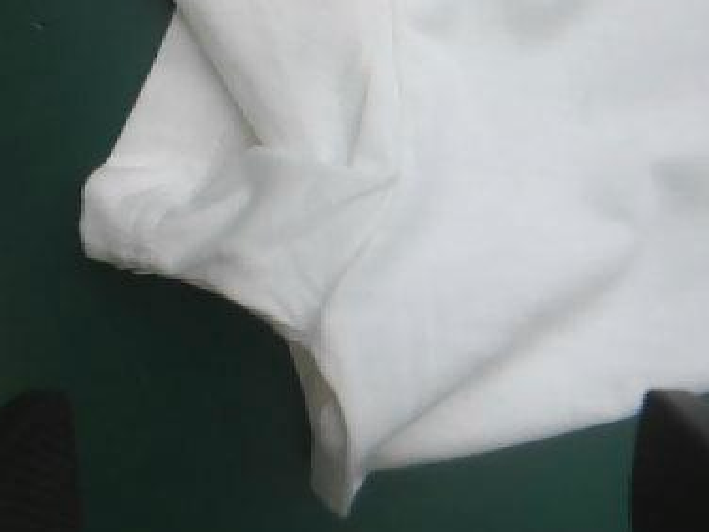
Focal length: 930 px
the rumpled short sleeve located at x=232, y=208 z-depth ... 21.0 cm
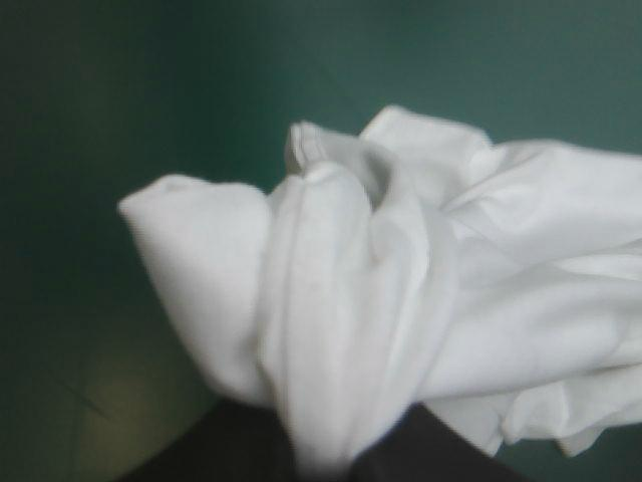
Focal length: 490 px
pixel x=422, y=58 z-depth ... 37.5 cm
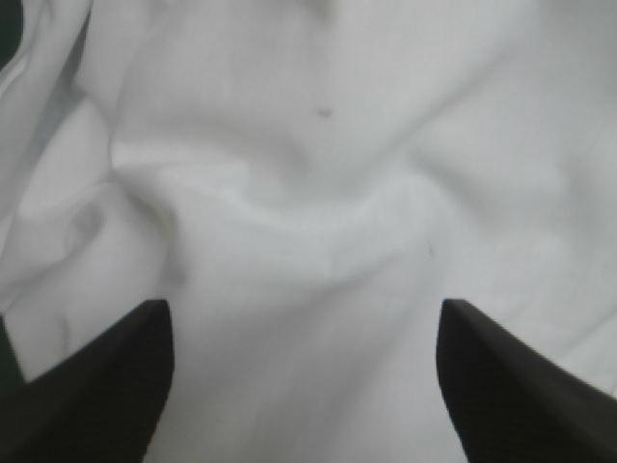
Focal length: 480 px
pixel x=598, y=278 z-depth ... 20.8 cm
